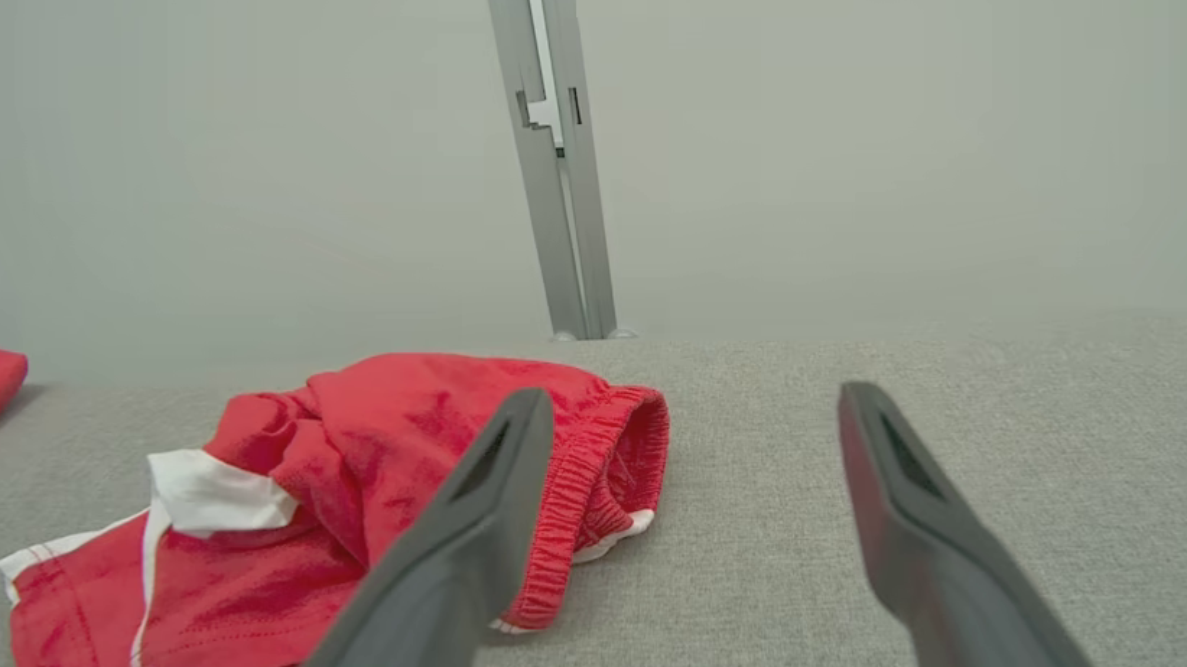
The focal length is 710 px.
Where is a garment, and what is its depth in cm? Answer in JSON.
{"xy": [178, 602], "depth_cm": 23.9}
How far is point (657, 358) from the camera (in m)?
0.455
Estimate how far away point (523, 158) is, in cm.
73.5
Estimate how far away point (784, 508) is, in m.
0.310
